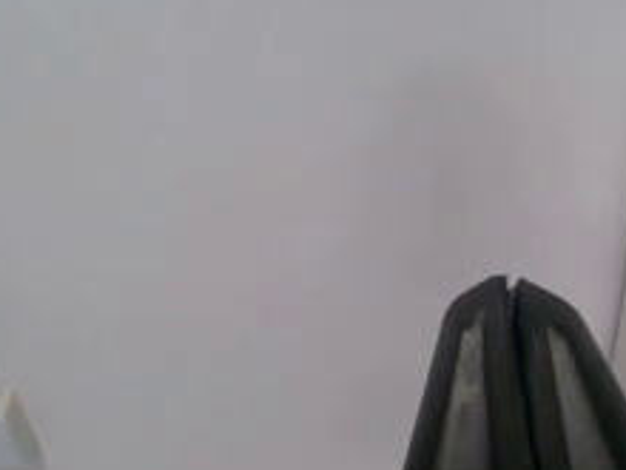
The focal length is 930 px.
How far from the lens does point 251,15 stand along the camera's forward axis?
2.151ft

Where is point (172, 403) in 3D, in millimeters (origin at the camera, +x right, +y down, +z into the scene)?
(-131, 159, 891)

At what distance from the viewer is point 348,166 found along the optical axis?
2.364 ft

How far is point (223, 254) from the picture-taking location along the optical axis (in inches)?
30.63

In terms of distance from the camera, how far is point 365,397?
2.869 feet

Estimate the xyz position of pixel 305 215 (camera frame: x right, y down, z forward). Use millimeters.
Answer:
(-4, -14, 749)

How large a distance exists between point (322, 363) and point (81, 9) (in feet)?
1.181

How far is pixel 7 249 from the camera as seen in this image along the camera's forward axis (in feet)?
2.585

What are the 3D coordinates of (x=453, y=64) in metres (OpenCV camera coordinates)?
(0.100, -0.118, 0.664)

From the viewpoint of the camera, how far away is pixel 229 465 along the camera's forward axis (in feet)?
3.106

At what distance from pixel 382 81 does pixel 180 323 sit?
0.289 metres

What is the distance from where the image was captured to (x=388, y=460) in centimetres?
93.0

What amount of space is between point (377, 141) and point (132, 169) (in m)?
0.185

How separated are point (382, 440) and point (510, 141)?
35.6 centimetres

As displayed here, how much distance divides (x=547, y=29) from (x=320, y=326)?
1.059 feet

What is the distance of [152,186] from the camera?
2.438 feet

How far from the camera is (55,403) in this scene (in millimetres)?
897

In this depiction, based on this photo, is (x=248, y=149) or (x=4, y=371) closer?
(x=248, y=149)

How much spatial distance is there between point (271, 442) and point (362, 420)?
0.317 ft
